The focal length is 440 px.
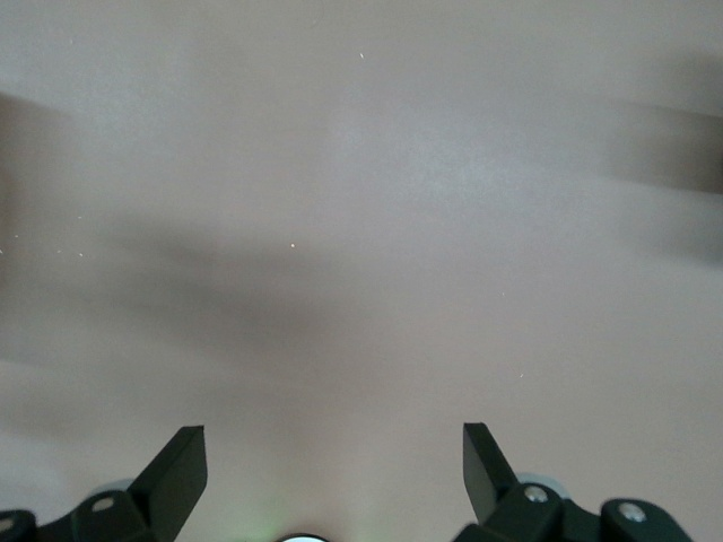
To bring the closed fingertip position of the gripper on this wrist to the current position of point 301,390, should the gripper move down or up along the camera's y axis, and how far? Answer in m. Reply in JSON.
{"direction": "down", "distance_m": 0.121}

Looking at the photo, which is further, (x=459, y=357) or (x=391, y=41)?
(x=459, y=357)

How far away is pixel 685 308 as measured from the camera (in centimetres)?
63.0

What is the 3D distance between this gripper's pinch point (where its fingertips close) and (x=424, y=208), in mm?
487

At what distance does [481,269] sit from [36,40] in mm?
692

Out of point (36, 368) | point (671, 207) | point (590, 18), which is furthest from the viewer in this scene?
point (36, 368)

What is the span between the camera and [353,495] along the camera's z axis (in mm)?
701

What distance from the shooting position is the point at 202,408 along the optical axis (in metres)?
0.682

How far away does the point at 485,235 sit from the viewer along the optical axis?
2.038ft

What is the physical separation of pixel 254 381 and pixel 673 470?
666 mm

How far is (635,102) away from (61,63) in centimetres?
78.6

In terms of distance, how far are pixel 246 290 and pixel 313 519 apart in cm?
39.5

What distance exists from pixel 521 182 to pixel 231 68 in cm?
42.9

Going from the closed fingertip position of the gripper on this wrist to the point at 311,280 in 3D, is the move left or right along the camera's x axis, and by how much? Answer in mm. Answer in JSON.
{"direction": "left", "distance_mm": 67}

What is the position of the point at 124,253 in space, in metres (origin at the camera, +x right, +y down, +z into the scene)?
(-0.354, -0.029, 0.642)

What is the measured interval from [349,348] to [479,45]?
1.504 feet

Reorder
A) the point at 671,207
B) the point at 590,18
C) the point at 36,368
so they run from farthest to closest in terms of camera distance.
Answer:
the point at 36,368 → the point at 671,207 → the point at 590,18

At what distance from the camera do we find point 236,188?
62.1 cm

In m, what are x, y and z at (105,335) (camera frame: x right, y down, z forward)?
(-0.397, 0.097, 0.666)

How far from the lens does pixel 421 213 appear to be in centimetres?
61.9

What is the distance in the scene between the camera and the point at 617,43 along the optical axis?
0.572m

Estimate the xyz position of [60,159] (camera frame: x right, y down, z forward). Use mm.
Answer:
(-436, -162, 620)

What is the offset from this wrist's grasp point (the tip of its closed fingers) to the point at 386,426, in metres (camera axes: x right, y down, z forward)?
(0.046, 0.179, 0.513)

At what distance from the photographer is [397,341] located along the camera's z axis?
0.652 m

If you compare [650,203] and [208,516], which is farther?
[208,516]

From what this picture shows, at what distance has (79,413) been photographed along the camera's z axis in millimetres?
692
